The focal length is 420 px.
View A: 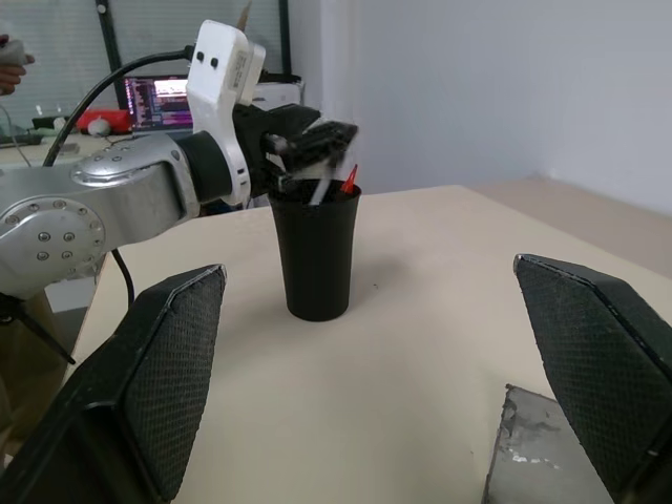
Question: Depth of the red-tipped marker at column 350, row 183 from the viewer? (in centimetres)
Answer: 35 centimeters

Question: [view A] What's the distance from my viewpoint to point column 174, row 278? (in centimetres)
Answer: 8 centimeters

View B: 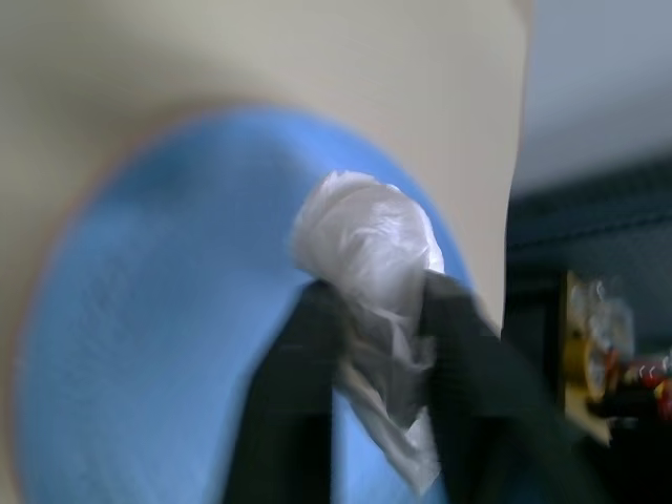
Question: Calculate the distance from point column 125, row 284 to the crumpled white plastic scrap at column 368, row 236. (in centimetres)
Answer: 9 centimeters

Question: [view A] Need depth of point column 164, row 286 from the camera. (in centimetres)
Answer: 8 centimeters

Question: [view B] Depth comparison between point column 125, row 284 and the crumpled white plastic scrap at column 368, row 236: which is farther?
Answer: point column 125, row 284

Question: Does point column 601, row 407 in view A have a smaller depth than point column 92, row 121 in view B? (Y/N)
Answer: Y

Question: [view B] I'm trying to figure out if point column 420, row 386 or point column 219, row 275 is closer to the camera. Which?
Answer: point column 420, row 386

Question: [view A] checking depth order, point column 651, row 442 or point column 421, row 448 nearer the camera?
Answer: point column 651, row 442

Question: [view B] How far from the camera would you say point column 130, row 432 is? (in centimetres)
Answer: 13 centimeters

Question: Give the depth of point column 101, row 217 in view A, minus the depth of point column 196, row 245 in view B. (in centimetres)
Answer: 7 centimeters

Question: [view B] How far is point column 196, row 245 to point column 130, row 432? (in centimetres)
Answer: 7 centimeters

